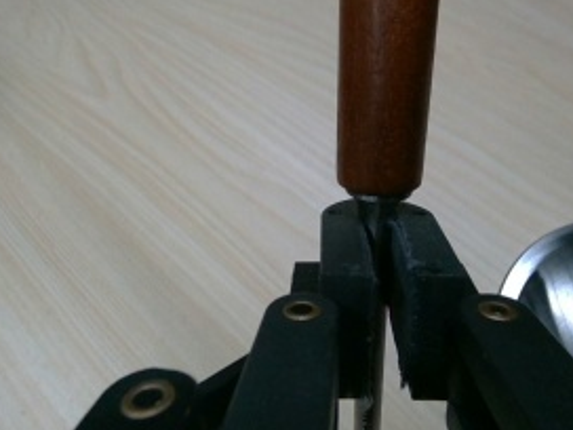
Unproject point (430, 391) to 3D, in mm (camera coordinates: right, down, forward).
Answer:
(25, 30, 76)

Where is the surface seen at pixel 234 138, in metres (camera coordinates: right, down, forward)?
(-0.032, -0.050, 0.299)

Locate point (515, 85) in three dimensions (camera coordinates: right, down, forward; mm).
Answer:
(154, -88, 293)

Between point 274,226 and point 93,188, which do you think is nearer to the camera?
point 274,226

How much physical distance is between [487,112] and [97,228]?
0.250 m

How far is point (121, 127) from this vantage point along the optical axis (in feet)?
1.029

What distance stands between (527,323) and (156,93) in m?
0.305

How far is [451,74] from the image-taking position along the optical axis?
0.997ft

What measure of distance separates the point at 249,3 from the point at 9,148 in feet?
0.654

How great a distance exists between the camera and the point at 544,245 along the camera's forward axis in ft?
0.768

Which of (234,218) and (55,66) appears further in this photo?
(55,66)

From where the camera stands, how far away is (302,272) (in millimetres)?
93

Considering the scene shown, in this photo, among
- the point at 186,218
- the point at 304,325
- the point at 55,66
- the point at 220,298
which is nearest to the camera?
the point at 304,325

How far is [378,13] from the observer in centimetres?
7.8

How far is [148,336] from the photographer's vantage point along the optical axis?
9.42 inches

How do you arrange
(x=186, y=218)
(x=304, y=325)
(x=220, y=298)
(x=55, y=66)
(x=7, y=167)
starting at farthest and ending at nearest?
1. (x=55, y=66)
2. (x=7, y=167)
3. (x=186, y=218)
4. (x=220, y=298)
5. (x=304, y=325)

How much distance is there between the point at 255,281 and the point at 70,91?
0.201 meters

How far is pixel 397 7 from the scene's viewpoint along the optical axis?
0.077m

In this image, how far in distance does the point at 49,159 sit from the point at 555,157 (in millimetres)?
317

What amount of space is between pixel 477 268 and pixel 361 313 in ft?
0.600

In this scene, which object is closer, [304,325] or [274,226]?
[304,325]

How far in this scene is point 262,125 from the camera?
301 mm

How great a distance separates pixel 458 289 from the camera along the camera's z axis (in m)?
0.072
